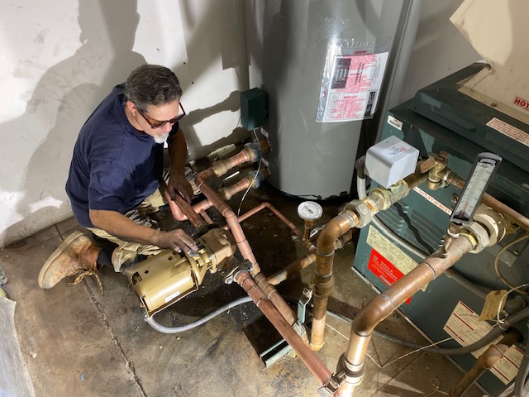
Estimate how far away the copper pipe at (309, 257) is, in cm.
148.1
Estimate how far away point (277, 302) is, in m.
1.331
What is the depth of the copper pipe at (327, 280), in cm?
105.7
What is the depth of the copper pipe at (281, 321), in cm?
119.0
